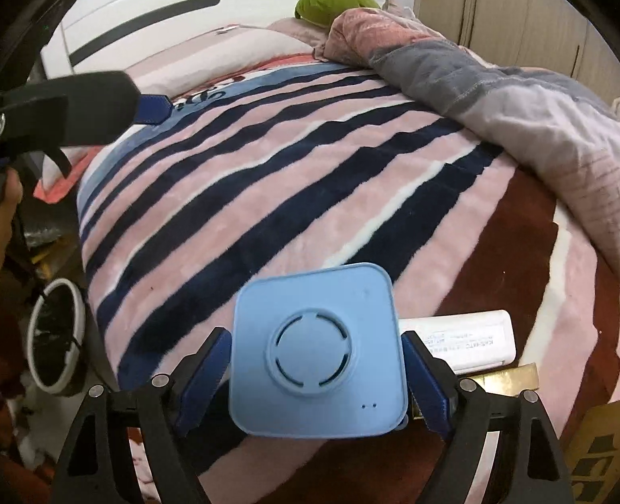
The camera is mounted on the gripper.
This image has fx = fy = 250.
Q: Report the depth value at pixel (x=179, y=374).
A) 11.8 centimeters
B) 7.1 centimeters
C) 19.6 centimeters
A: B) 7.1 centimeters
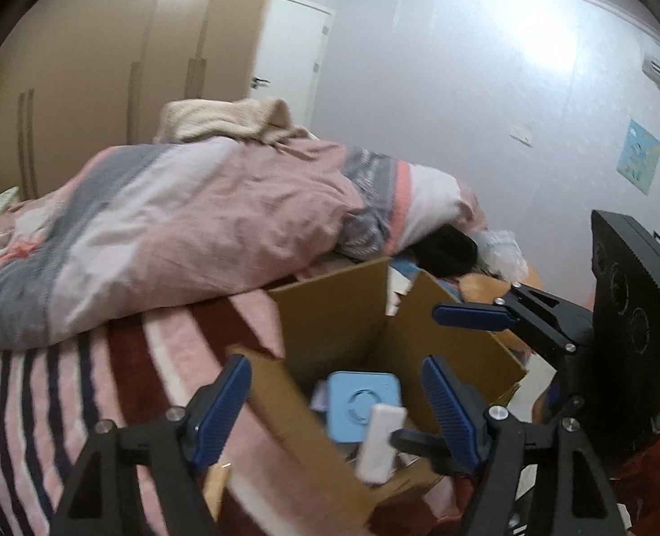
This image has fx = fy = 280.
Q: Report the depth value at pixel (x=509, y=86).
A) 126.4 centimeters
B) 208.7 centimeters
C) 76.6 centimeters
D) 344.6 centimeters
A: A) 126.4 centimeters
